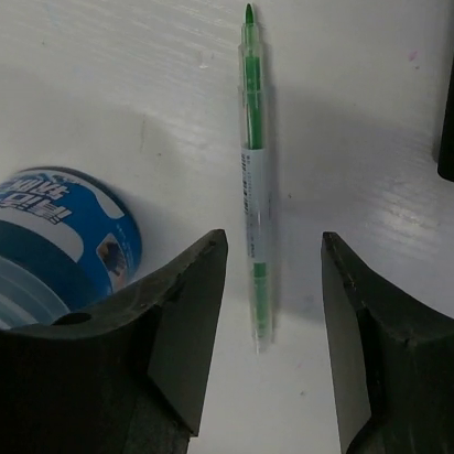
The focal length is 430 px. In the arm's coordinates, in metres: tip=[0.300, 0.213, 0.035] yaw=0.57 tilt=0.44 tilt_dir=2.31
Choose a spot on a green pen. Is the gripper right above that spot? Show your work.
Green pen: pixel (255, 157)
Where the gripper would land: (278, 211)
Error right in the picture ≈ -0.008 m
Error up in the picture ≈ 0.023 m
Picture right, in the arm's axes = (cos(yaw), sin(yaw)) = (cos(0.57), sin(0.57)) = (0.842, 0.540)
Picture up, in the arm's axes = (-sin(yaw), cos(yaw)) = (-0.540, 0.842)
Move = error right × picture right + error up × picture up = -0.008 × (0.842, 0.540) + 0.023 × (-0.540, 0.842) = (-0.019, 0.015) m
Target = tip + move = (0.300, 0.213) + (-0.019, 0.015) = (0.281, 0.228) m
Length of the move = √((-0.019)² + 0.015²) = 0.024 m
Lined up (within 0.02 m)? 0.024 ≥ 0.02, so no
